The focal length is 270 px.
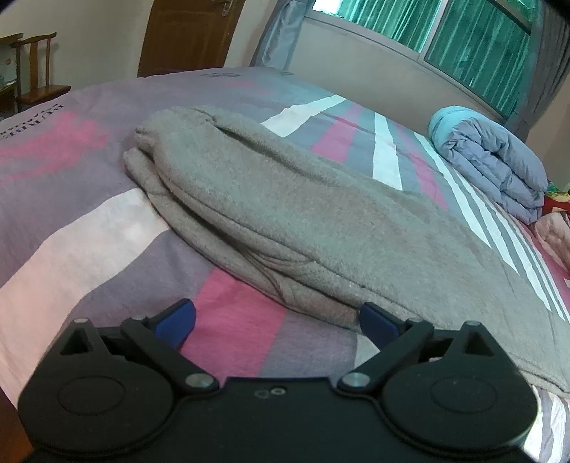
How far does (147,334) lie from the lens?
0.257 feet

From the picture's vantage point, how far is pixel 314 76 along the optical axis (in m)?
1.462

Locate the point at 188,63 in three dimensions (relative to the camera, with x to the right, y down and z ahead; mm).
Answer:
(-683, -1326, 1566)

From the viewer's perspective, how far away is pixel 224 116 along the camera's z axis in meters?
0.246

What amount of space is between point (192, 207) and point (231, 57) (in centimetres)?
186.4

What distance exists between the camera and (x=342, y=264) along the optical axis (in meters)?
0.182

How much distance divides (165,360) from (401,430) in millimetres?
64

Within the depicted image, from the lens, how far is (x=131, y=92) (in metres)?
0.357

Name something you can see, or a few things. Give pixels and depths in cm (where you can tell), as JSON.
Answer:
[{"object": "bed sheet", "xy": [89, 228], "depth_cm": 14.5}, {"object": "grey pants", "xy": [303, 221], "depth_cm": 20.4}, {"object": "door", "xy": [185, 36], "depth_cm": 143.8}, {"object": "wooden chair", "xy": [36, 71]}, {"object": "folded blue duvet", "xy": [492, 160], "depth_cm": 69.9}]

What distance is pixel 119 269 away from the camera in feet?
0.444

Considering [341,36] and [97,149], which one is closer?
[97,149]

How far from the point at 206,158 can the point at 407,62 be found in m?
1.722

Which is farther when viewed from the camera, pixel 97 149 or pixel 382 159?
pixel 382 159

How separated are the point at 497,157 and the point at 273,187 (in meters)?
0.975

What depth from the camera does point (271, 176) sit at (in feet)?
0.766

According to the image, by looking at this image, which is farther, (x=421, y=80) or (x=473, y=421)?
(x=421, y=80)

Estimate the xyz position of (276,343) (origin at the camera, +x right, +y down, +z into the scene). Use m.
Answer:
(-0.002, 0.055, 0.136)

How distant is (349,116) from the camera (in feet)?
2.246
